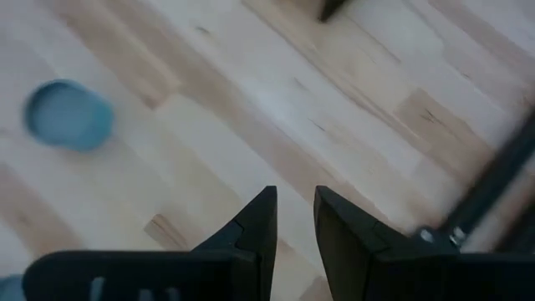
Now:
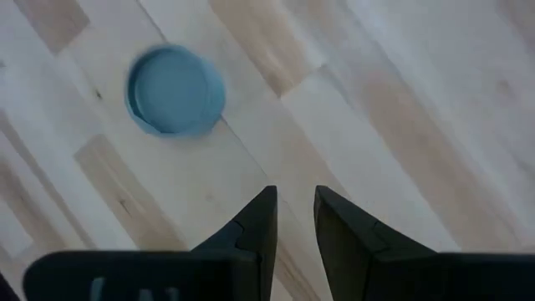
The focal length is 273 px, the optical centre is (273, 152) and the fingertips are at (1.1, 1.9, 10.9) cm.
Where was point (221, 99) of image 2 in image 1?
[108, 117]
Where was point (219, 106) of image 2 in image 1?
[107, 122]
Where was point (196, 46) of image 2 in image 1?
[86, 81]
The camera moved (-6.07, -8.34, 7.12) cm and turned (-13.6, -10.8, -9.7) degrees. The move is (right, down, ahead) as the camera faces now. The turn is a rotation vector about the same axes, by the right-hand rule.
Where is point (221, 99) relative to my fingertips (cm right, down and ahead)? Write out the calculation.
In image 1: (108, 117)
Lens distortion: small
Without the rotation = (108, 117) rotated by (13.6, 10.8, 9.7) degrees = (176, 31)
Parallax in y = 31 - 99 = -68 px
Pixels from centre = 31 - 152 = -121 px
Depth = (focal length * move down - pixels from centre * move ahead) / parallax = (273 * (-8.34) - (-121) * 7.12) / (-68) = (-2276.82 - (-861.52)) / (-68) = -1415.3 / (-68) = 20.8 cm
Right of the camera = (x - centre x) * depth / focal length = (221 - 273) * 20.8 / 273 = -4.0 cm
Down from the camera = (y - centre y) * depth / focal length = (99 - 152) * 20.8 / 273 = -4.0 cm
Offset = (right, down, depth) - fingertips = (-4.0, -4.0, 20.8) - (1.1, 1.9, 10.9) = (-5.1, -5.9, 9.9) cm
Between the fingers? no
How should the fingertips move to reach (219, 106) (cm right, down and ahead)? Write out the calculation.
In image 1: (107, 122)
Lens distortion: small
Without the rotation = (107, 122) rotated by (13.6, 10.8, 9.7) degrees = (175, 36)
Parallax in y = 36 - 106 = -70 px
Pixels from centre = 36 - 152 = -116 px
Depth = (focal length * move down - pixels from centre * move ahead) / parallax = (273 * (-8.34) - (-116) * 7.12) / (-70) = (-2276.82 - (-825.92)) / (-70) = -1450.9 / (-70) = 20.7 cm
Right of the camera = (x - centre x) * depth / focal length = (219 - 273) * 20.7 / 273 = -4.1 cm
Down from the camera = (y - centre y) * depth / focal length = (106 - 152) * 20.7 / 273 = -3.5 cm
Offset = (right, down, depth) - fingertips = (-4.1, -3.5, 20.7) - (1.1, 1.9, 10.9) = (-5.2, -5.4, 9.8) cm
Between the fingers? no
